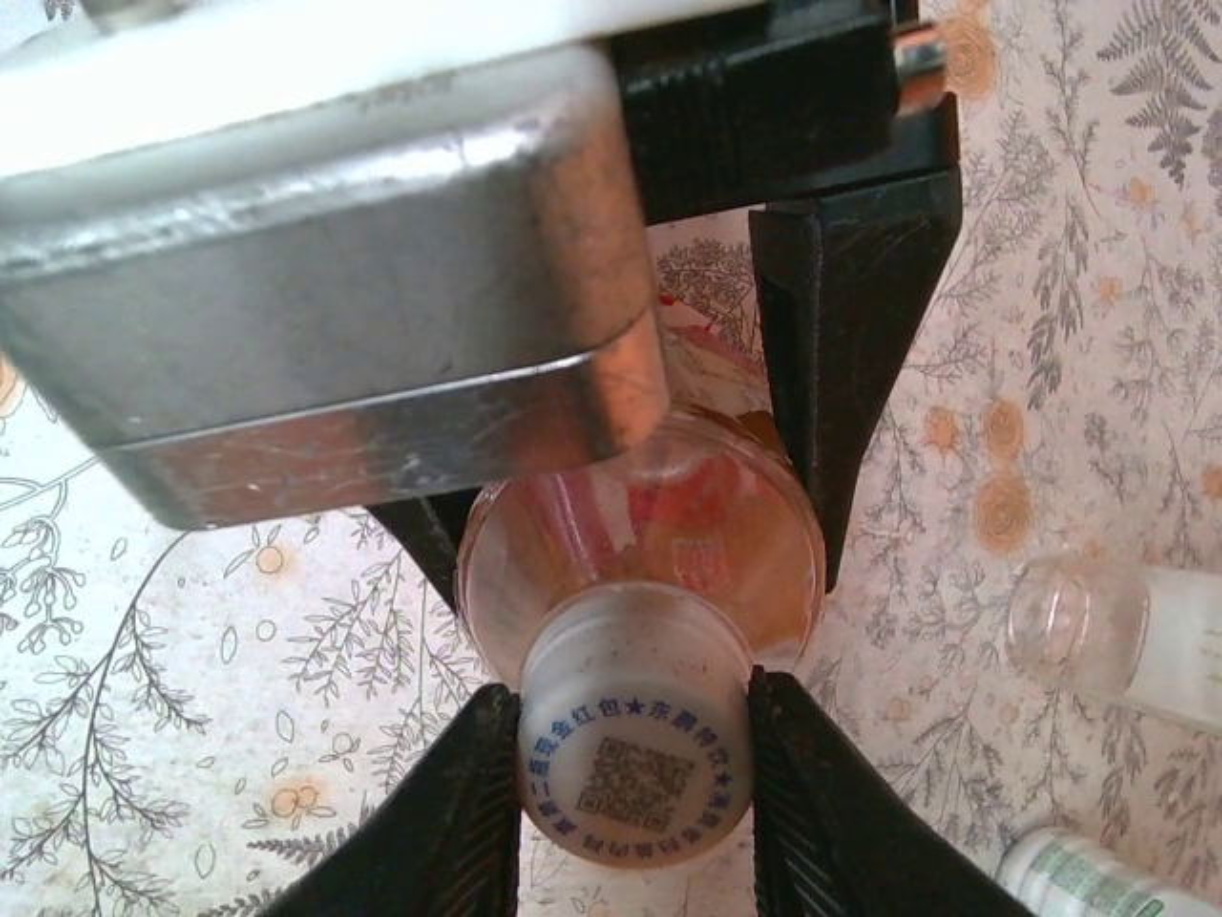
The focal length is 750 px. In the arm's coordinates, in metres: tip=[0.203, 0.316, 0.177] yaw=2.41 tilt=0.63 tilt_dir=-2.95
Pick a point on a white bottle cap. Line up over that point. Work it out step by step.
White bottle cap: pixel (634, 734)
Where the gripper would land: (629, 714)
Error right in the image ≈ -0.003 m
Error up in the image ≈ 0.001 m
Image right, in the arm's axes = (cos(yaw), sin(yaw)) = (cos(2.41), sin(2.41)) = (-0.744, 0.668)
Image up, in the arm's axes = (-sin(yaw), cos(yaw)) = (-0.668, -0.744)
Move = error right * image right + error up * image up = -0.003 * (-0.744, 0.668) + 0.001 * (-0.668, -0.744) = (0.002, -0.003) m
Target = tip + move = (0.203, 0.316) + (0.002, -0.003) = (0.205, 0.313) m
Distance to move = sqrt(0.002^2 + (-0.003)^2) = 0.004 m
Lined up before moving (within 0.02 m)? 0.004 < 0.02, so yes
